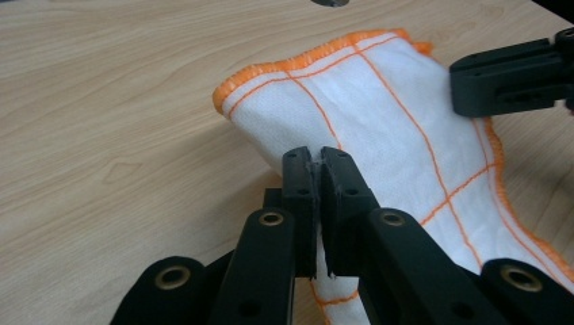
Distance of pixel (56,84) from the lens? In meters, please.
0.192
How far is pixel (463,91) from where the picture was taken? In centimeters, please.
13.0
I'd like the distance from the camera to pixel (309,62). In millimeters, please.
129
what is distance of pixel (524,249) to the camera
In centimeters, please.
16.2
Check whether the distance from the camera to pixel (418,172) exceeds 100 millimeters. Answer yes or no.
Yes.
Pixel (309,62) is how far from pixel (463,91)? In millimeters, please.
70
